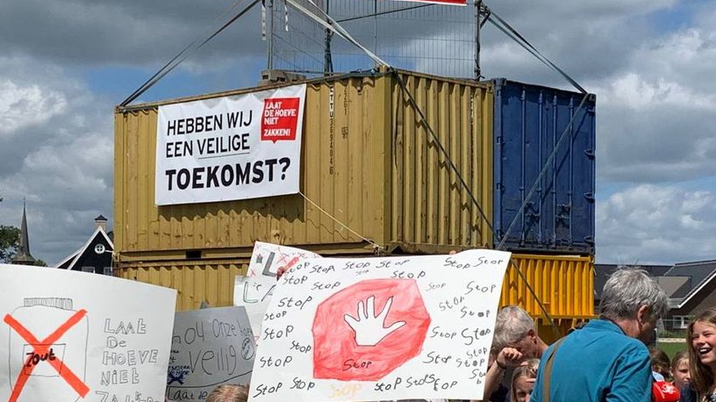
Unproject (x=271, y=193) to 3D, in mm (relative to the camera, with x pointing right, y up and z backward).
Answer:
(-1141, 99, -15961)

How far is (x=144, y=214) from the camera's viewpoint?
18.1m

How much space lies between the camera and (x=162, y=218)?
698 inches

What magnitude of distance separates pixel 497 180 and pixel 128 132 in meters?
5.87

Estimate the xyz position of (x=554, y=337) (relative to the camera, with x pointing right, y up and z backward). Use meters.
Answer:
(2.53, -1.75, -15.65)

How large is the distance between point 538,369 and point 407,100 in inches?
411

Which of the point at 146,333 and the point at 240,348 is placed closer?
the point at 146,333

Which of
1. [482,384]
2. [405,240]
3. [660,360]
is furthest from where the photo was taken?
[405,240]

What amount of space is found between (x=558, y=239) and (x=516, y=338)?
11.1 m

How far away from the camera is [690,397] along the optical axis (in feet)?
19.1

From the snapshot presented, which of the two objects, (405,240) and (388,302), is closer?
(388,302)

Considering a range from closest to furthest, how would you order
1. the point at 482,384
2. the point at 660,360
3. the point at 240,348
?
the point at 482,384 → the point at 240,348 → the point at 660,360

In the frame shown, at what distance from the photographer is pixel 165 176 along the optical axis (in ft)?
57.5

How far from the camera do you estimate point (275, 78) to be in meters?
17.1

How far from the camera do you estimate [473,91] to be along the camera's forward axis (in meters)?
15.9

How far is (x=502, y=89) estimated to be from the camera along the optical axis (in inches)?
630

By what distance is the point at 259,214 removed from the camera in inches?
640

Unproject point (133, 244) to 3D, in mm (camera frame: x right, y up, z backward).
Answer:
(-3405, -660, -18321)

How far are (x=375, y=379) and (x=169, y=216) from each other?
1329cm

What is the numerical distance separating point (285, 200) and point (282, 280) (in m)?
10.7

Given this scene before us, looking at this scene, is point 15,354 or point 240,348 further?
point 240,348

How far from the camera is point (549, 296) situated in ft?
52.2

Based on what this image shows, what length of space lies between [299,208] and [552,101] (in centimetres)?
380
